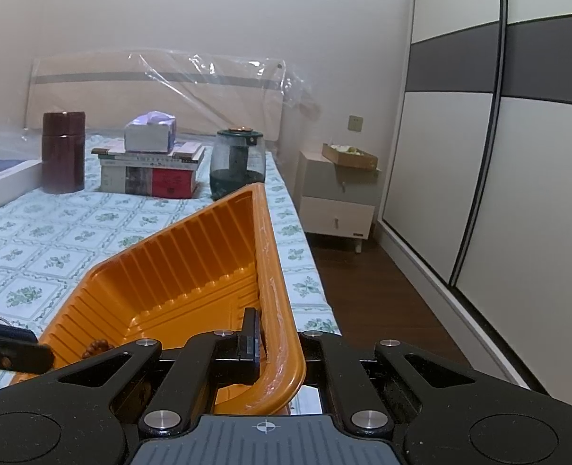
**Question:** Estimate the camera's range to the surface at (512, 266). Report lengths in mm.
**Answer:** approximately 1007 millimetres

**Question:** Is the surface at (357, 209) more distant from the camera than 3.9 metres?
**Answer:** no

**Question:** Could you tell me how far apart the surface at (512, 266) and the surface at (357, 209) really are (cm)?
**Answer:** approximately 93.1 centimetres

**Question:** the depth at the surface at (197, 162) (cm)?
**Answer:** approximately 71.7 centimetres

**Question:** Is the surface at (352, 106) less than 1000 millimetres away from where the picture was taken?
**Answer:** no

